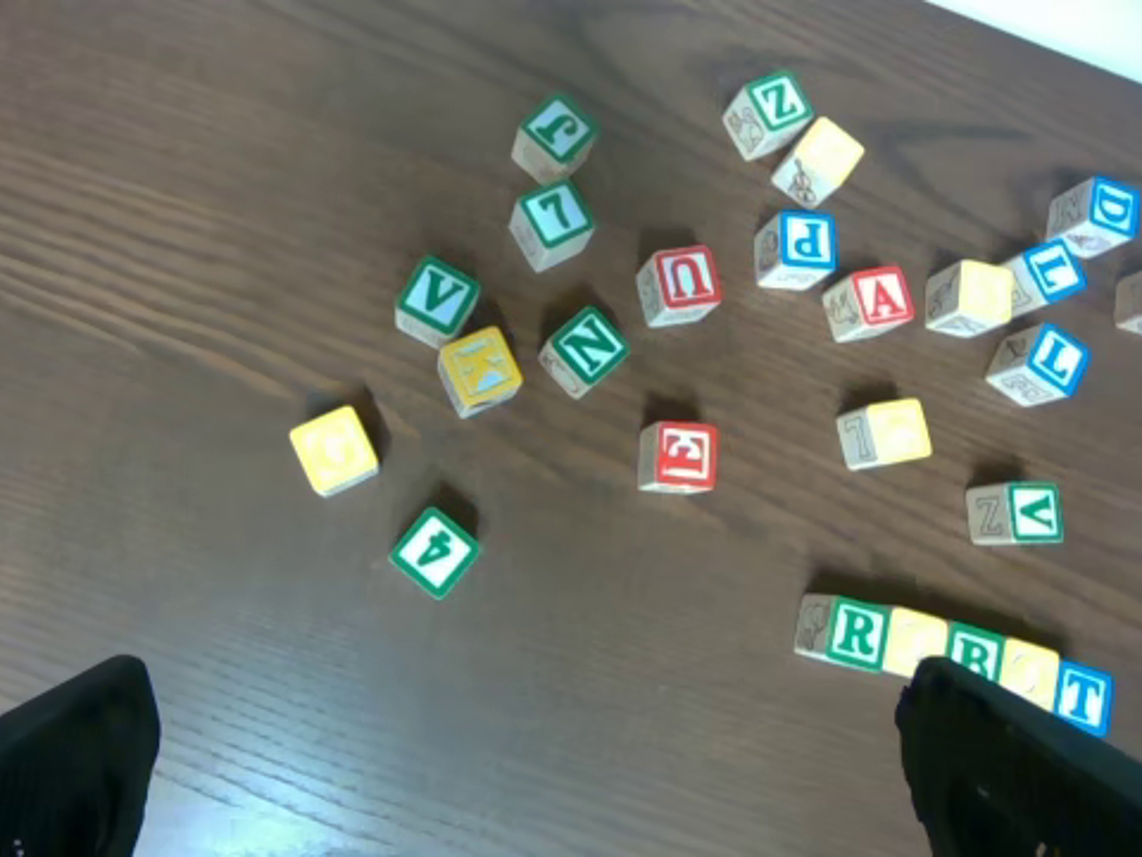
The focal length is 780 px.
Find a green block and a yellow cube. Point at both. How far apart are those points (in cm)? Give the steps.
Green block: at (857, 639), depth ≈ 36.1 cm
Yellow cube: at (334, 448), depth ≈ 34.1 cm
Gap in the image plane ≈ 25.6 cm
Depth gap = 36.1 - 34.1 = 2.0 cm
Distance = √(gap in the image plane² + depth gap²) = √(25.6² + 2.0²) = 25.7 cm
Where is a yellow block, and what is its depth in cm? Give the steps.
Location: (914, 629)
Opposite edges: (887, 638), (943, 652)
Size in pixels = √((943 - 887)² + (652 - 638)²) = 58 px
Physical size ≈ 2.9 cm
Distance = focal length · physical size / size in pixels = 780 · 2.9 / 58 = 39.0 cm
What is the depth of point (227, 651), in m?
0.35
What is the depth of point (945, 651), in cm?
36.6
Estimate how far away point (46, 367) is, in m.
0.36
